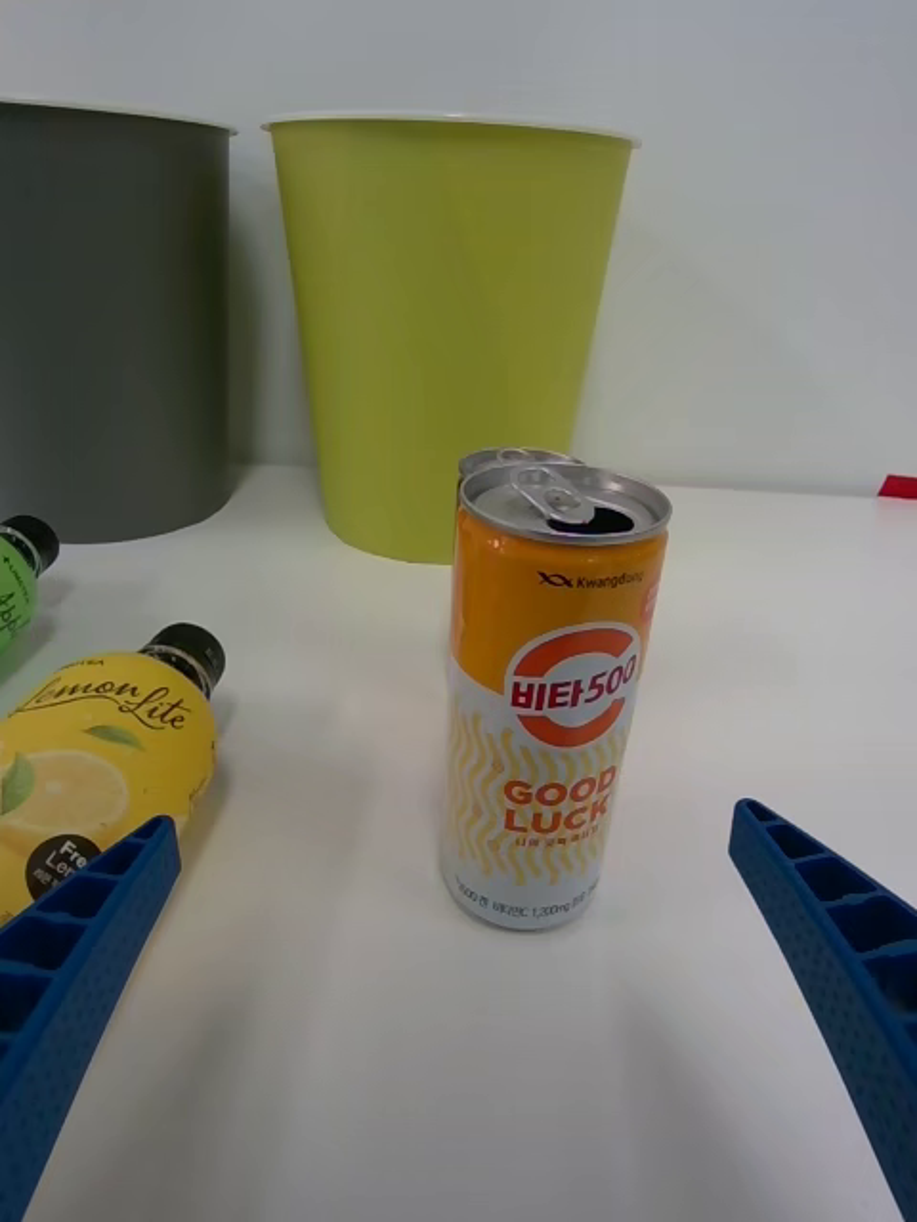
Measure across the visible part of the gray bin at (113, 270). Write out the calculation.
Actual span ≈ 22.5 cm
Edge pixels: (115, 113), (115, 539)
Span in pixels = 539 - 113 = 426 px
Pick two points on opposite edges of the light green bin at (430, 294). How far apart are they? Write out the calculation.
Actual span ≈ 22.5 cm
Edge pixels: (444, 560), (452, 118)
Span in pixels = √((452 - 444)² + (560 - 118)²) = 442 px
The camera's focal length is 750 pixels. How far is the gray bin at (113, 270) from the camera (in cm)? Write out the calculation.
Distance from the camera = focal length · actual span / span in pixels = 750 · 22.5 / 426 = 39.6 cm
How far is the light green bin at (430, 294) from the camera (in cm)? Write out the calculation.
Distance from the camera = focal length · actual span / span in pixels = 750 · 22.5 / 442 = 38.2 cm
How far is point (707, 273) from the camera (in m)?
0.528
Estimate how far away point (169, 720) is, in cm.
22.8
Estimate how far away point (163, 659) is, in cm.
26.3
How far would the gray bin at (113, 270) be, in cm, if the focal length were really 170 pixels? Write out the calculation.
Distance from the camera = focal length · actual span / span in pixels = 170 · 22.5 / 426 = 9.0 cm
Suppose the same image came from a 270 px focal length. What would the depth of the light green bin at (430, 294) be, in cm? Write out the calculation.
Distance from the camera = focal length · actual span / span in pixels = 270 · 22.5 / 442 = 13.7 cm
